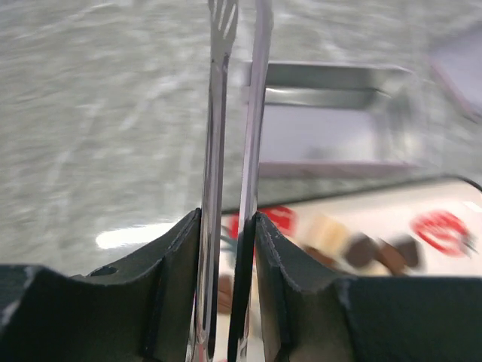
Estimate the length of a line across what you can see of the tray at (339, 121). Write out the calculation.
True size ≈ 12.6 cm
Opposite edges: (338, 176), (342, 66)
Apparent size = √((342 - 338)² + (176 - 66)²) = 110 px
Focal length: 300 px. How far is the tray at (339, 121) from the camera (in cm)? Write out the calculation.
Distance from the camera = focal length × true size / apparent size = 300 × 12.6 / 110 = 34.4 cm
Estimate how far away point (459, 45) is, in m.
0.405
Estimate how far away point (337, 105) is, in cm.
36.7
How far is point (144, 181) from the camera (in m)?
0.326
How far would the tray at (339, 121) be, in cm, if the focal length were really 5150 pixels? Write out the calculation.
Distance from the camera = focal length × true size / apparent size = 5150 × 12.6 / 110 = 589.9 cm
